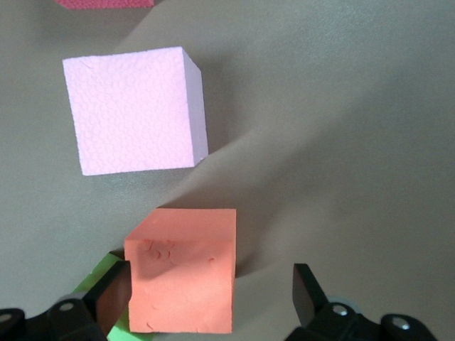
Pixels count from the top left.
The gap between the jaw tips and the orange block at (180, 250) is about 1.1 inches.
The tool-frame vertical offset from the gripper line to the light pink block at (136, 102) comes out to 3.9 inches up.
